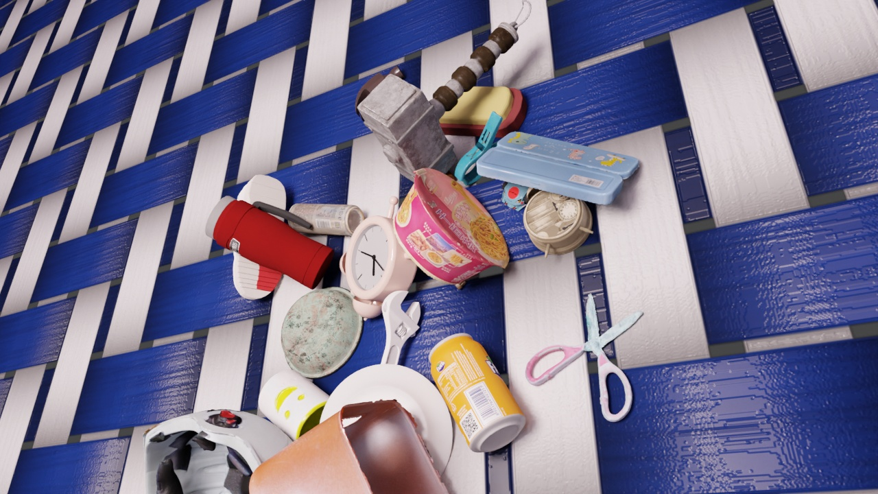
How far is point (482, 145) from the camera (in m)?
0.99
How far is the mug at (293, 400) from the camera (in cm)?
93.1
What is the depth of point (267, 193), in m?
1.11
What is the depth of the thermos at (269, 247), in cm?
105.5
